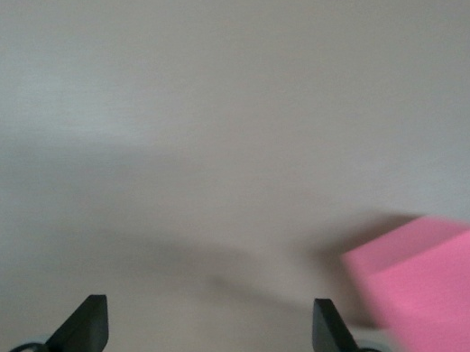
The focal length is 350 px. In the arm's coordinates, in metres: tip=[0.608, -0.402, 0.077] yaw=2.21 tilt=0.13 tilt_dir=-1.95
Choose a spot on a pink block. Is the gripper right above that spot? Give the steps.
Pink block: at (433, 281)
Where the gripper would land: (226, 273)
Gap right in the picture ~ 0.111 m
Gap up in the picture ~ 0.011 m, ignoring height (the point only appears below the landing spot because of the viewpoint)
Picture right, in the arm's axes = (cos(yaw), sin(yaw)) = (cos(2.21), sin(2.21)) = (-0.597, 0.803)
Picture up, in the arm's axes = (-sin(yaw), cos(yaw)) = (-0.803, -0.597)
Move = gap right * picture right + gap up * picture up = 0.111 * (-0.597, 0.803) + 0.011 * (-0.803, -0.597) = (-0.075, 0.083) m
Goal = tip + move = (0.608, -0.402) + (-0.075, 0.083) = (0.533, -0.319) m
Distance to move = sqrt((-0.075)**2 + 0.083**2) = 0.112 m
Lined up (within 0.02 m)? 0.112 >= 0.02, so no
